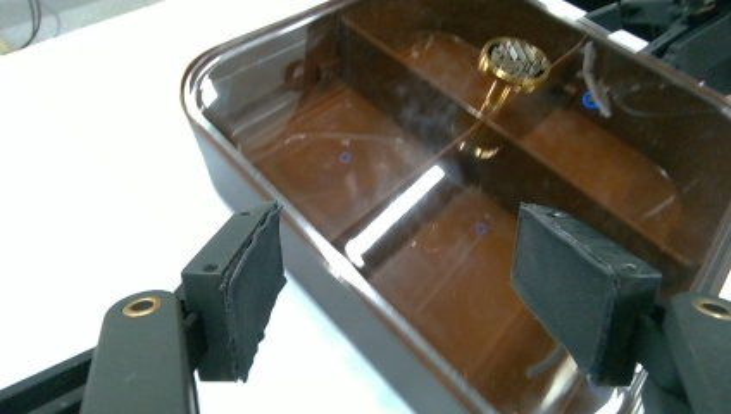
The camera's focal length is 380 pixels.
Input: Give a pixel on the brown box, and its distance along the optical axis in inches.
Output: (449, 197), 9.3 in
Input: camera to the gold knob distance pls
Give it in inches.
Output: 7.0
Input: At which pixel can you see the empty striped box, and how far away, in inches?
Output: not in view
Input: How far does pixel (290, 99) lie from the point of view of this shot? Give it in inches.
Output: 10.3
